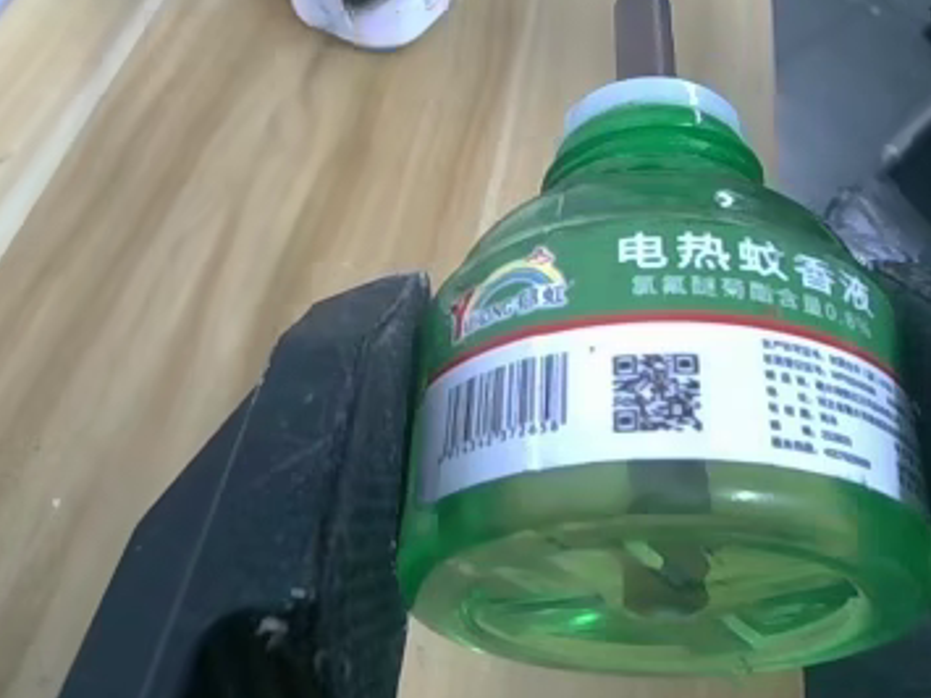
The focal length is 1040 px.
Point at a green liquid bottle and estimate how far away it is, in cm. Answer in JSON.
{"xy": [664, 481], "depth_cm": 6.5}
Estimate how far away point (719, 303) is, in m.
0.07
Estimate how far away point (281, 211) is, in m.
0.34
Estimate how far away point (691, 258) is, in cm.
7.6
